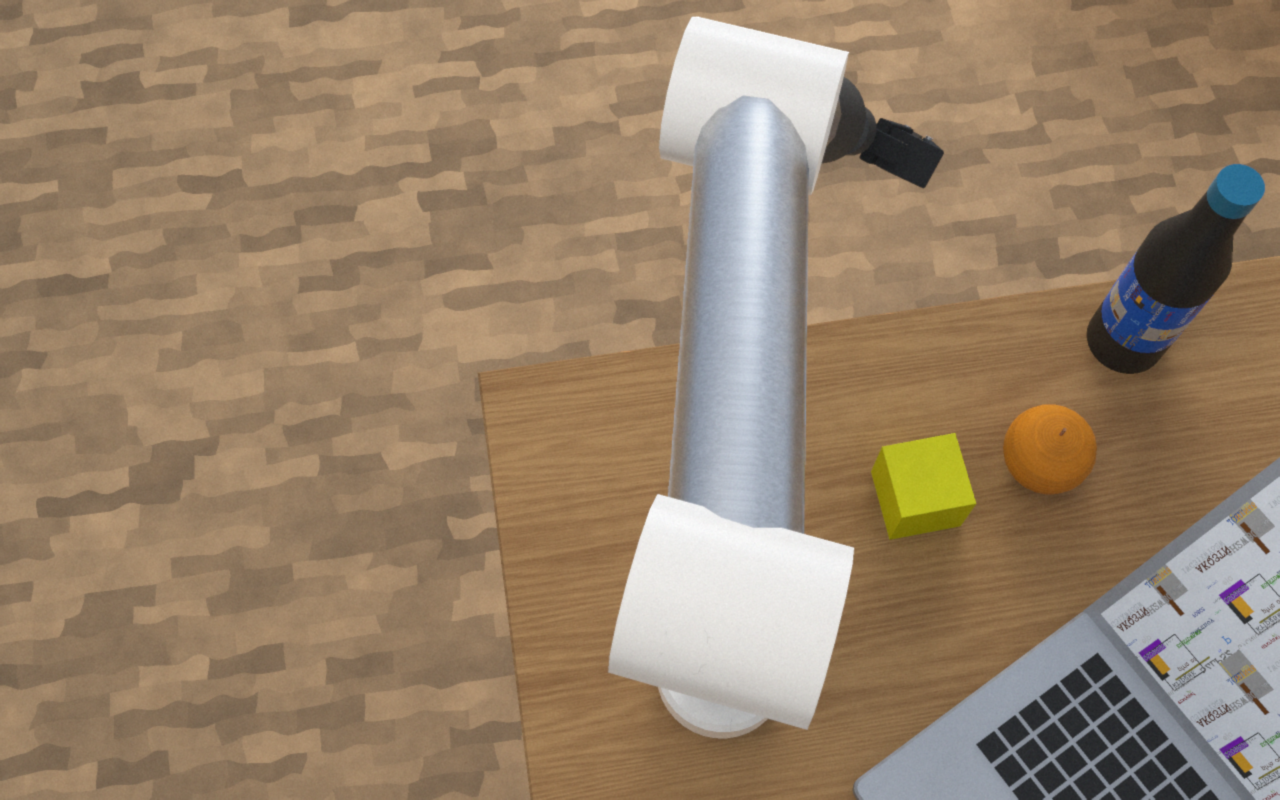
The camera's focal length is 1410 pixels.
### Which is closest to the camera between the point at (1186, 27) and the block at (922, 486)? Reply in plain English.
the block at (922, 486)

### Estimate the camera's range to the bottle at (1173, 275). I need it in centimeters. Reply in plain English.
It's roughly 95.5 centimetres from the lens.

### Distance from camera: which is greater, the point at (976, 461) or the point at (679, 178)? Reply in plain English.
The farther one is the point at (679, 178).

